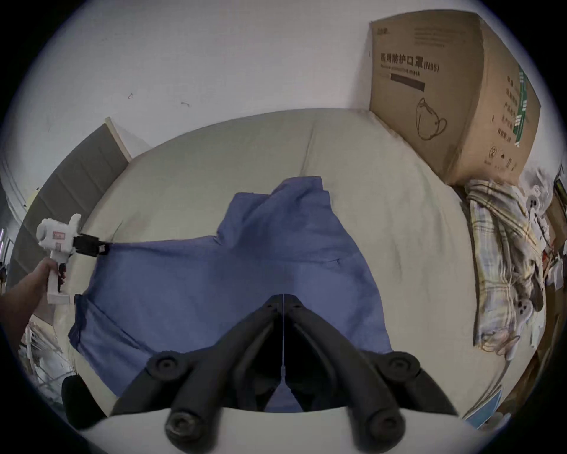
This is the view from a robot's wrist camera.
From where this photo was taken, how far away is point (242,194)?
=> 32 centimetres
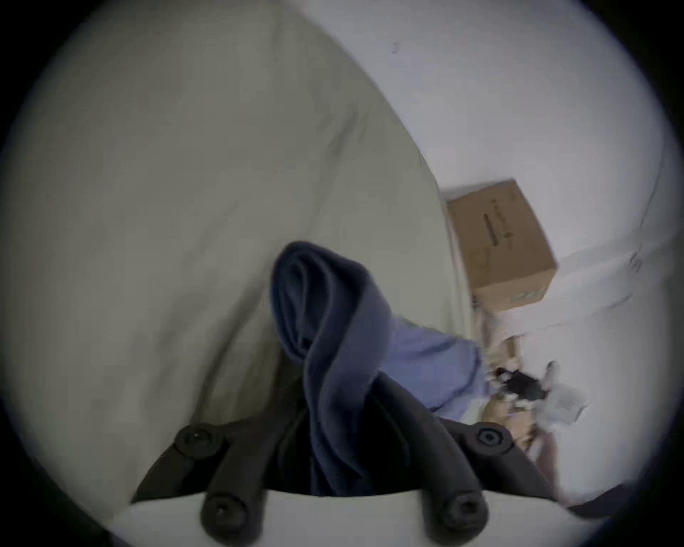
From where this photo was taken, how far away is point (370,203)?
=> 20 centimetres
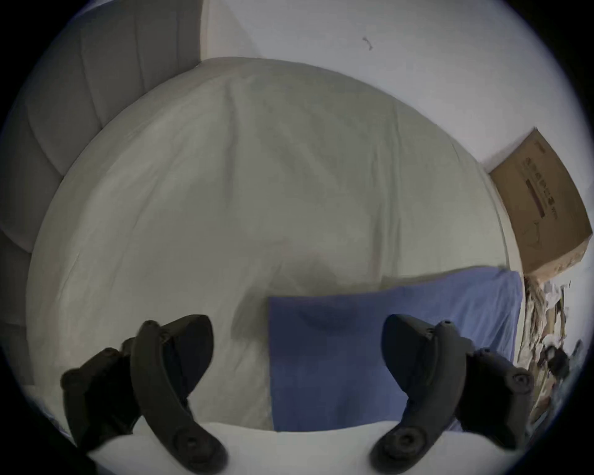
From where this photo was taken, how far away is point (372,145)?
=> 24 centimetres
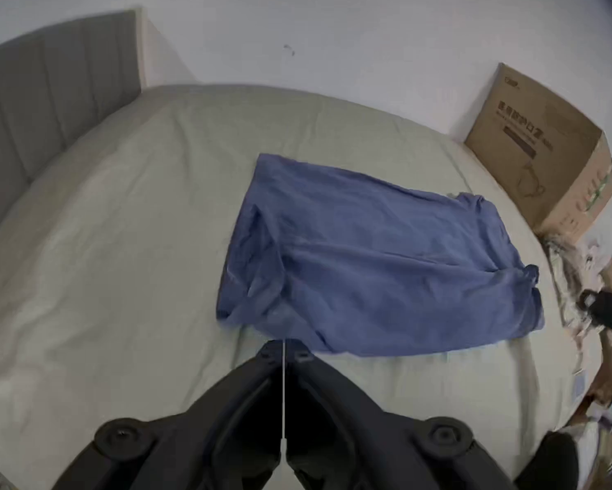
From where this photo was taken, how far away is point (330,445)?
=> 6 centimetres
